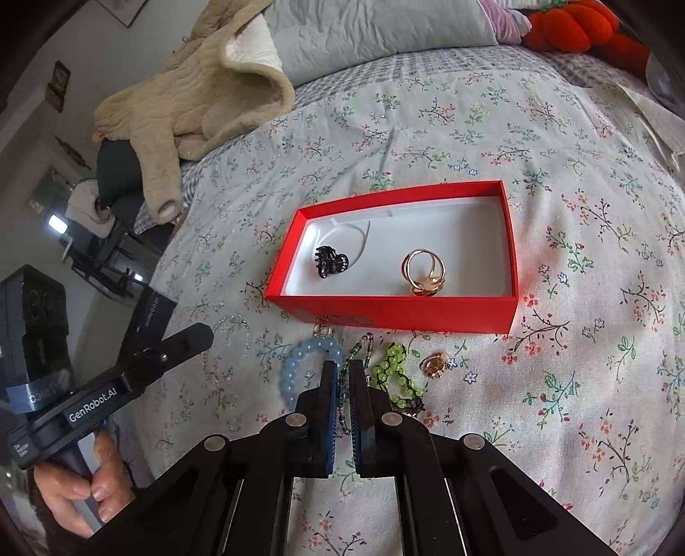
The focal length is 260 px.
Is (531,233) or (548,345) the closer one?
(548,345)

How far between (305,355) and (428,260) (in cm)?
13.5

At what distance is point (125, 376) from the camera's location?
9.4 cm

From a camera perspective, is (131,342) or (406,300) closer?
(406,300)

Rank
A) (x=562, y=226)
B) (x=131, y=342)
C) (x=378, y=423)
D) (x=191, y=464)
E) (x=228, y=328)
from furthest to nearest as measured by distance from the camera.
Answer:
1. (x=131, y=342)
2. (x=228, y=328)
3. (x=562, y=226)
4. (x=378, y=423)
5. (x=191, y=464)

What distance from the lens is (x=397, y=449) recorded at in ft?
0.231

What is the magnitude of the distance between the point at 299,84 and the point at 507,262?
2.572 feet

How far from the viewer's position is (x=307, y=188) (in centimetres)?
34.5

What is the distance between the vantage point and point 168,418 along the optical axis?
27.7cm

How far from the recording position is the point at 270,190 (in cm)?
39.4

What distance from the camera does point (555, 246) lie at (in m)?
0.161

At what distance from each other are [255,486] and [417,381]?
149 mm

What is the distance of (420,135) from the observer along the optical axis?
11.80 inches

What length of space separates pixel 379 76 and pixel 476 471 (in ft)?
1.848

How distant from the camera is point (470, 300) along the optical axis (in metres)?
0.126

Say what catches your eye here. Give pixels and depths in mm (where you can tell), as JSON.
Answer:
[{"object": "open red box", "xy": [385, 314], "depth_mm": 173}, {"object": "gold ring", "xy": [424, 271]}, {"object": "blue bead bracelet", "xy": [299, 364]}, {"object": "beige fleece garment", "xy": [206, 94], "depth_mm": 620}, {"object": "black card box", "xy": [150, 317], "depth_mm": 354}, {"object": "thin dark beaded chain", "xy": [342, 385]}]

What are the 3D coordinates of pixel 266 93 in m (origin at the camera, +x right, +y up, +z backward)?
(-0.203, 0.547, -0.512)

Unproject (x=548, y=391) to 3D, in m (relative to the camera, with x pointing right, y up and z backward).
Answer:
(0.135, -0.060, -0.128)
